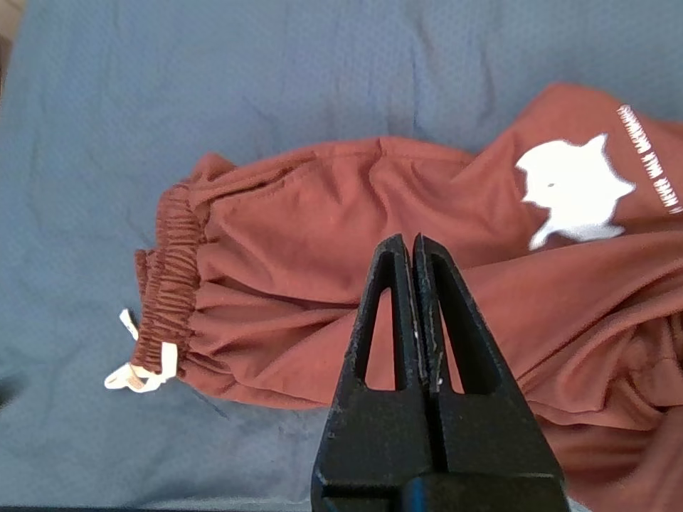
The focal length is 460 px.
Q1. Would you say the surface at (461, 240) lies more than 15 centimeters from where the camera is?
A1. yes

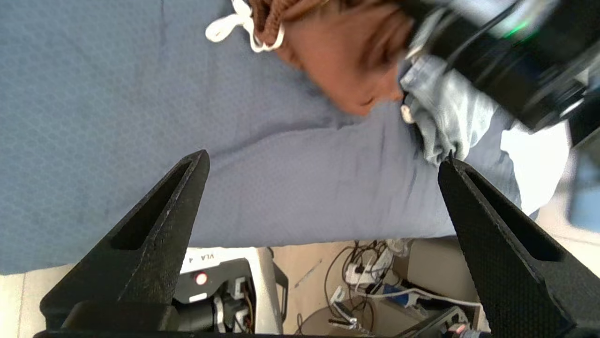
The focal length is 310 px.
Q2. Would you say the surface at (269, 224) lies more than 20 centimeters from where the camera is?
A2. yes

